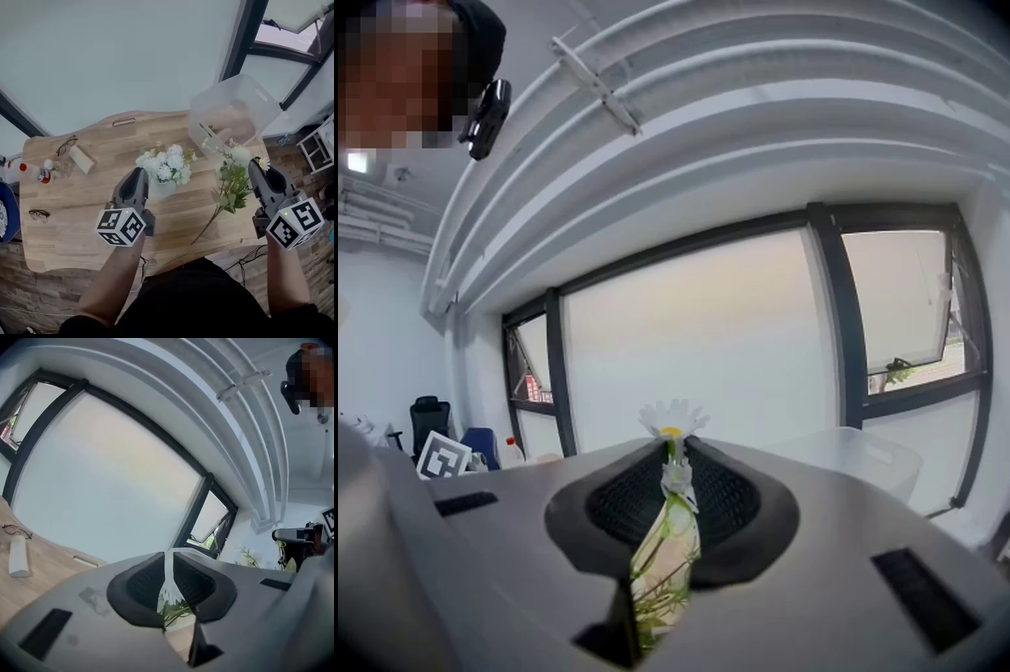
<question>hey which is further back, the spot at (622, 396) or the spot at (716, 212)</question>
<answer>The spot at (622, 396).</answer>
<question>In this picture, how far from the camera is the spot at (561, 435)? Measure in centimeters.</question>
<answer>Approx. 121.6 centimetres.</answer>
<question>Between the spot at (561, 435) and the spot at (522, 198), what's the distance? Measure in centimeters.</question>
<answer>Approx. 142.5 centimetres.</answer>
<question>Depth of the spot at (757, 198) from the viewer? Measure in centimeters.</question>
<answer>Approx. 64.0 centimetres.</answer>
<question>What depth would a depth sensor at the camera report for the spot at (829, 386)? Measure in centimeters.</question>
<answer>Approx. 68.3 centimetres.</answer>
